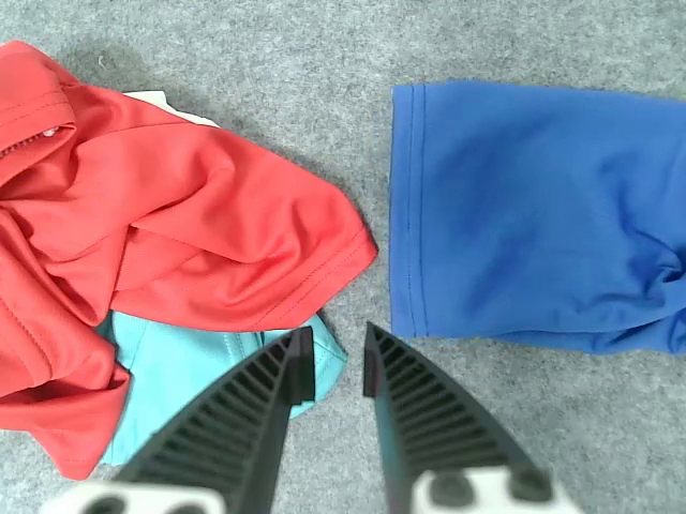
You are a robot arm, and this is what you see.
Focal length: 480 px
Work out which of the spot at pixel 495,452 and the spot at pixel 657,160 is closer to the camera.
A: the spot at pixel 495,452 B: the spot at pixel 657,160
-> A
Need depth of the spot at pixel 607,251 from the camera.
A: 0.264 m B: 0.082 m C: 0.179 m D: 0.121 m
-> A
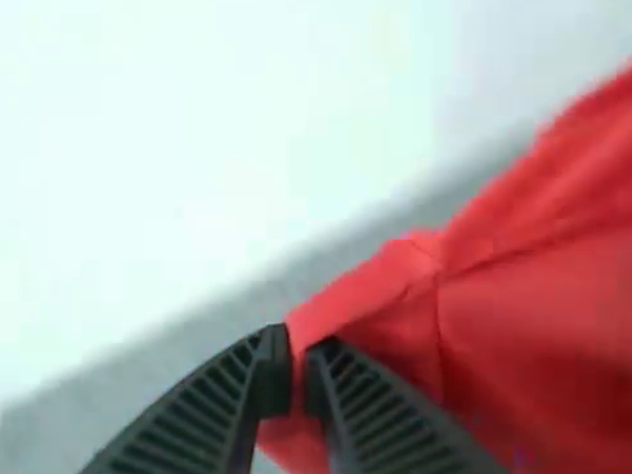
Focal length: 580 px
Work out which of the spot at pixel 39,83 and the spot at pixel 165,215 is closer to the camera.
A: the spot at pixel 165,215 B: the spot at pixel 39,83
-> B
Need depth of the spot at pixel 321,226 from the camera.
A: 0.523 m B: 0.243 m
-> A
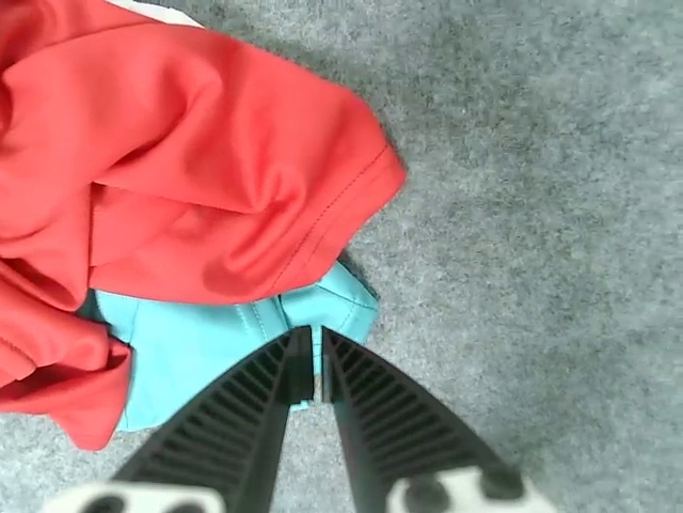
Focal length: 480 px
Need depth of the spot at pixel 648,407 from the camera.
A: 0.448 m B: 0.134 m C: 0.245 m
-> C
